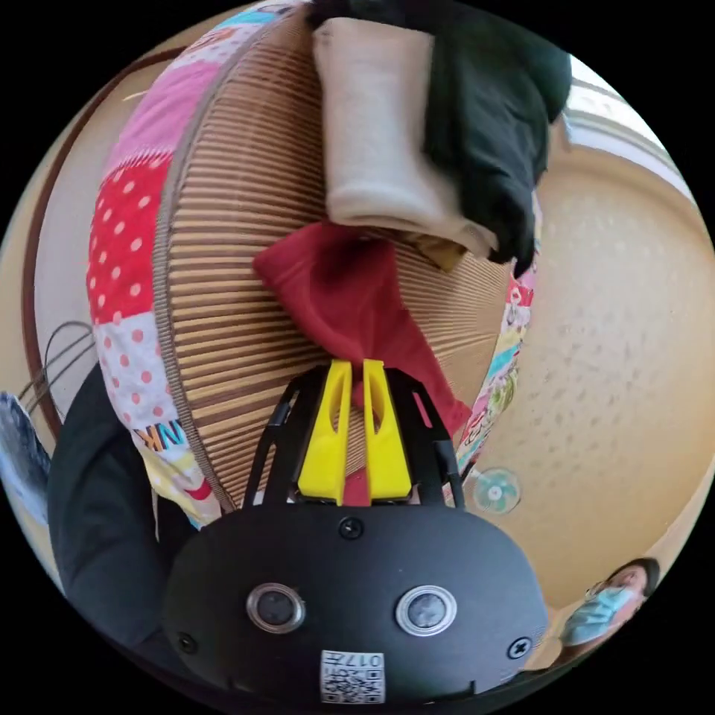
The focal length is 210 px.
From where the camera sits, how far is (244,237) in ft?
0.33

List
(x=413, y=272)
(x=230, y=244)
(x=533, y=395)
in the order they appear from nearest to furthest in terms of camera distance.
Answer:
(x=230, y=244), (x=413, y=272), (x=533, y=395)

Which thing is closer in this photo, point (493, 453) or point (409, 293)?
point (409, 293)

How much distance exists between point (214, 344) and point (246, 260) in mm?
56

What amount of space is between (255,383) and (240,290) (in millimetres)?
67

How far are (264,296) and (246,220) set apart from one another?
5.0 cm

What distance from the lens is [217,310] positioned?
107 millimetres

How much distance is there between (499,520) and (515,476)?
812 mm

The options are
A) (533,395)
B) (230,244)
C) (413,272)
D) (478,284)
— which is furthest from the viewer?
(533,395)

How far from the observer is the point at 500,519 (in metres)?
1.34

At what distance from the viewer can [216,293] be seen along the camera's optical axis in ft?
0.34

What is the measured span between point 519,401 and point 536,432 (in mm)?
261

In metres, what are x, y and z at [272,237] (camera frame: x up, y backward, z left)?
(0.081, -0.113, 0.056)

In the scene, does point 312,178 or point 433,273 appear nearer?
point 312,178

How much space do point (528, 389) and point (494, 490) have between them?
2.327 feet

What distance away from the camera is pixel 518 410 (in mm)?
1161

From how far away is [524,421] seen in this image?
1132mm

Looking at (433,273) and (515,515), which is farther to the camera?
(515,515)

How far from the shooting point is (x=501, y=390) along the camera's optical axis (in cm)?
95.5

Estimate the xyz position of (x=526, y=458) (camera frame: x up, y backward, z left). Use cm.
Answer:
(-68.0, -114.6, -120.1)

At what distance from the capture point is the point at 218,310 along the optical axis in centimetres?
10.8

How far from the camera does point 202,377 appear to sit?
11.3 centimetres

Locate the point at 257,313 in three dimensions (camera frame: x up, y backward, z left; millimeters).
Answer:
(33, -126, 68)
